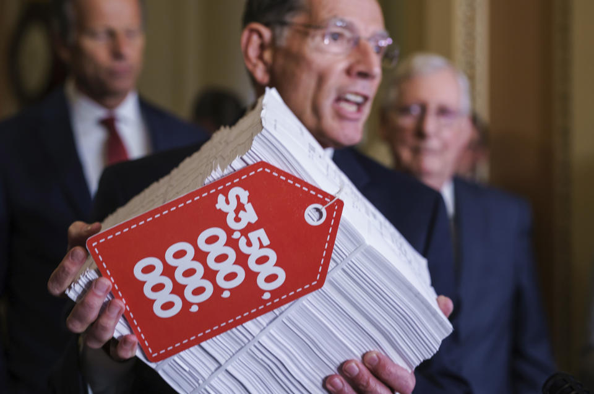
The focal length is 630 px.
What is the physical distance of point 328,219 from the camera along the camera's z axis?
0.79 m

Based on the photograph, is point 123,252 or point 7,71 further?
point 7,71

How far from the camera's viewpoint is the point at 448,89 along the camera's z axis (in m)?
2.35

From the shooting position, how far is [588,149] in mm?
2775

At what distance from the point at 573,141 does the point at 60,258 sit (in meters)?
2.24

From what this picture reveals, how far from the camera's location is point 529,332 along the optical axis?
217cm

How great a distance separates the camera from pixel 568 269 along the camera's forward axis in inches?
114

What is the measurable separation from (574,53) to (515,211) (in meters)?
0.89

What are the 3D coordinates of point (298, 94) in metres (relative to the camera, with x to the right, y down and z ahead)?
(0.00, -0.19, 1.18)

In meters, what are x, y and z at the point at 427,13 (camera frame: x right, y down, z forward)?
(0.73, -1.03, 3.51)

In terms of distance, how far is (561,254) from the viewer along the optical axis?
2.94m

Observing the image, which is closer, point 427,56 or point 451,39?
point 427,56

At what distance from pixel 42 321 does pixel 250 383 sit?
1.10 metres

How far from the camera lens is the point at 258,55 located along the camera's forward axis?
3.96ft

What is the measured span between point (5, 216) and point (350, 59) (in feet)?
3.86

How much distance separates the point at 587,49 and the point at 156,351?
254cm

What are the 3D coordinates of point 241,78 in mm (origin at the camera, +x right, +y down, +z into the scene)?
(-465, -997, 5285)

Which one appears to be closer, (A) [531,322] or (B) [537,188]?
(A) [531,322]

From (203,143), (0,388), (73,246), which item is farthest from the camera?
(0,388)

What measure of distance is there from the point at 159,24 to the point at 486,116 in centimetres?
348

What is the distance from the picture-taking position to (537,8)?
10.0ft

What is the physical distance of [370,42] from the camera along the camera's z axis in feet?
3.83

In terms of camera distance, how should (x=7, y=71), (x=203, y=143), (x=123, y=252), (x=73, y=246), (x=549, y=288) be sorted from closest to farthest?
1. (x=123, y=252)
2. (x=73, y=246)
3. (x=203, y=143)
4. (x=549, y=288)
5. (x=7, y=71)
